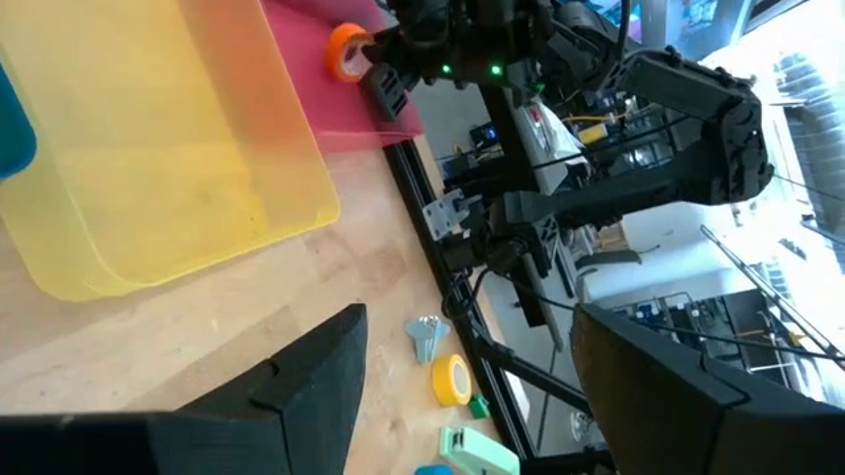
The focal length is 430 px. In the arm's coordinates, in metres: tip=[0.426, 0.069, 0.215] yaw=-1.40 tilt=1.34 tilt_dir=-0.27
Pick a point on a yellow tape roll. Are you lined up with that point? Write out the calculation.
Yellow tape roll: at (450, 374)
Spot straight below the gripper: (15, 441)
Error right in the image ≈ 0.361 m
Error up in the image ≈ 0.168 m
Image right, in the arm's axes = (cos(yaw), sin(yaw)) = (cos(-1.40), sin(-1.40)) = (0.170, -0.985)
Image up, in the arm's axes = (-sin(yaw), cos(yaw)) = (0.985, 0.170)
Move = error right × image right + error up × image up = 0.361 × (0.170, -0.985) + 0.168 × (0.985, 0.170) = (0.227, -0.327) m
Goal = tip + move = (0.426, 0.069) + (0.227, -0.327) = (0.653, -0.258) m
Length of the move = √(0.227² + (-0.327)²) = 0.398 m
Lined up (within 0.02 m)? 0.398 ≥ 0.02, so no
